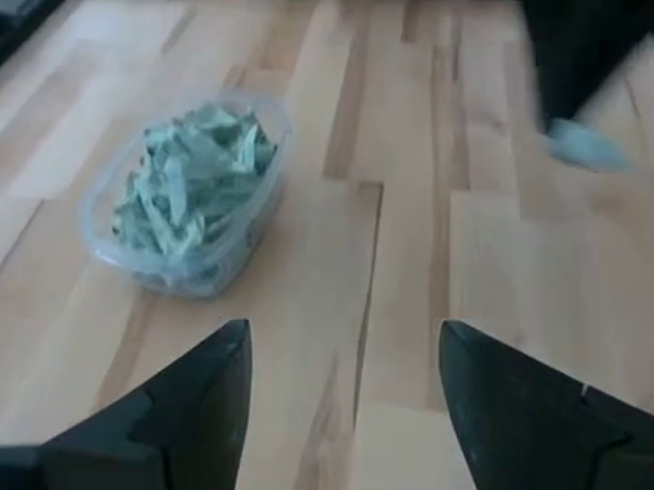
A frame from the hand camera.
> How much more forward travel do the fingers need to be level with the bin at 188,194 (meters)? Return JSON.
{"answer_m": 0.180}
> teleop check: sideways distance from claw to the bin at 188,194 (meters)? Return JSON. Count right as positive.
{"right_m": -0.073}
